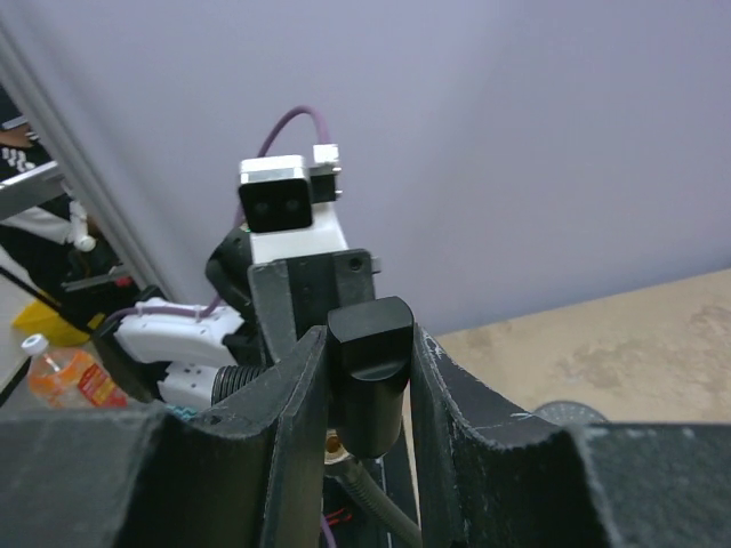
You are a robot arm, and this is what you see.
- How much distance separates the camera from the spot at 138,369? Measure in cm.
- 51.5 cm
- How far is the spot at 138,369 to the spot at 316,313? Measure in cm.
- 35.2 cm
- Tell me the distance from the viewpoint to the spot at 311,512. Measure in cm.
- 9.2 cm
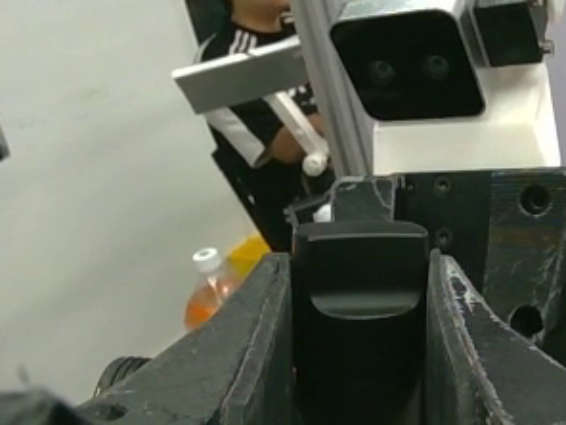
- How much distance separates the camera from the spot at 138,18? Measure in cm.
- 277.2 cm
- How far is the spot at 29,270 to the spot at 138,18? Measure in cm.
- 97.4 cm
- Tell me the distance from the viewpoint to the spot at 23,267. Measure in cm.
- 245.8 cm
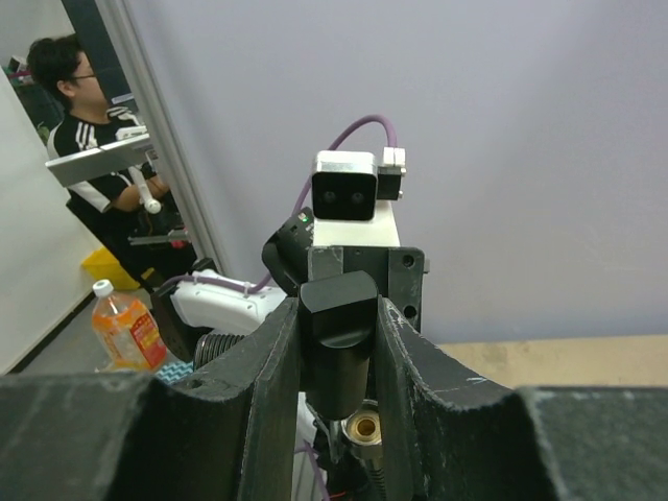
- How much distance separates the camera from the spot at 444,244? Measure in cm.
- 69.5 cm
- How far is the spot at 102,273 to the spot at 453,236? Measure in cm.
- 261.5 cm
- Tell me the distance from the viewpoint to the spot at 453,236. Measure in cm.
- 68.4 cm
